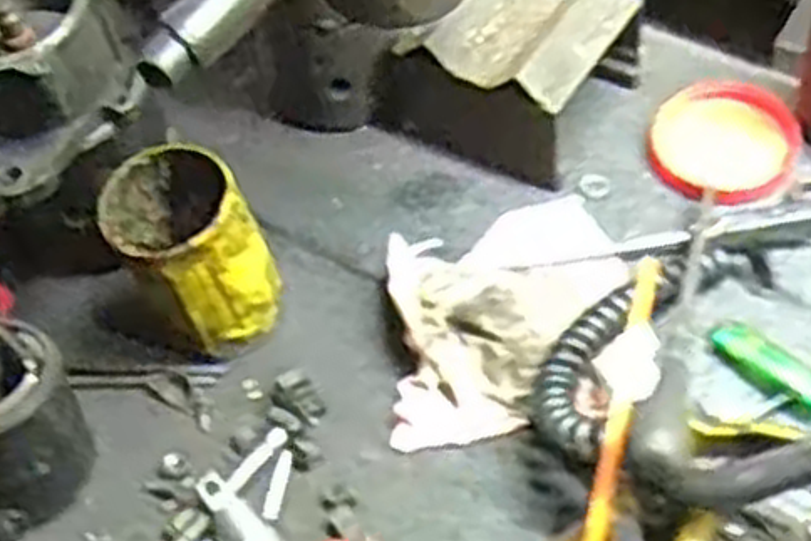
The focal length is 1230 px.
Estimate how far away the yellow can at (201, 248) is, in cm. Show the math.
Opposite edges: (141, 151), (240, 348)
Physical size ≈ 12.2 cm
Apparent size = √((240 − 141)² + (348 − 151)²) = 220 px
Depth = focal length × physical size ÷ apparent size = 1230 × 12.2 ÷ 220 = 68.2 cm
